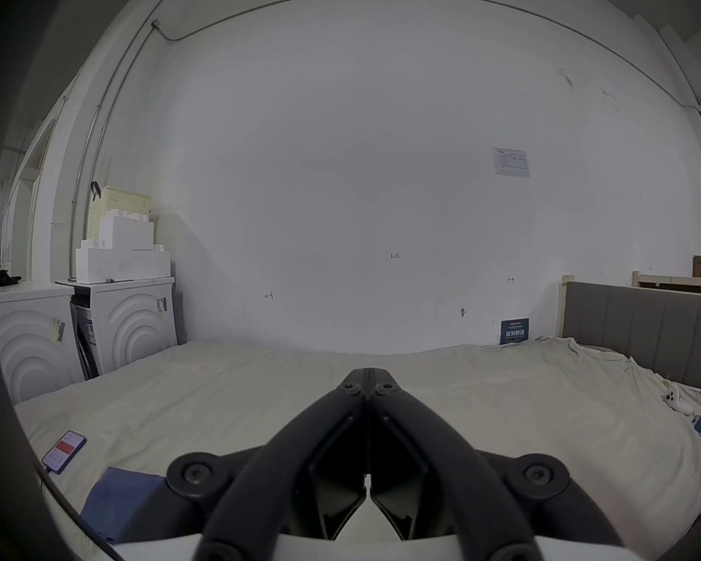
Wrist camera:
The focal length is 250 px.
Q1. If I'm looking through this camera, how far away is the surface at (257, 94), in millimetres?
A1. 1193 mm

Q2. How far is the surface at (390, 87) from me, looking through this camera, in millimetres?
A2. 1097 mm

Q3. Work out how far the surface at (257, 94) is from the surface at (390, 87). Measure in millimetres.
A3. 825 mm

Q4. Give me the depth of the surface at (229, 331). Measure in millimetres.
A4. 1304 mm

